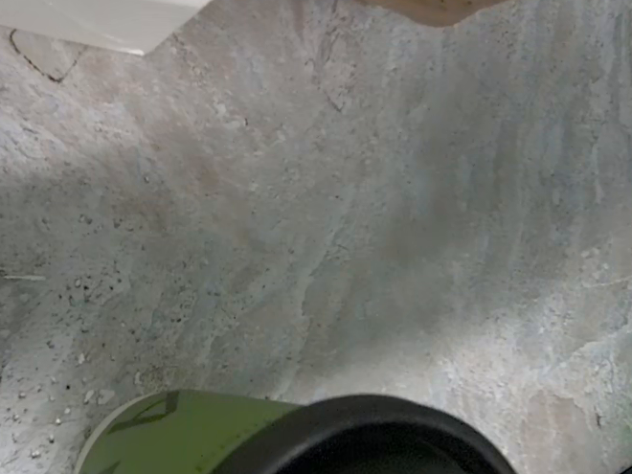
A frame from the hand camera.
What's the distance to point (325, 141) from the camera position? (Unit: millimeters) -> 243 mm, roughly.
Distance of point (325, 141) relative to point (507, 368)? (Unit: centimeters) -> Roughly 12.6 cm.
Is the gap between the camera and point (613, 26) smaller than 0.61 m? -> yes
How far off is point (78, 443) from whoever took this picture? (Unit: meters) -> Estimated at 0.187 m.
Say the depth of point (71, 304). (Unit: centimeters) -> 18.8 cm from the camera.
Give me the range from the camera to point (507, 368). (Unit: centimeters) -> Maybe 29.1 cm.
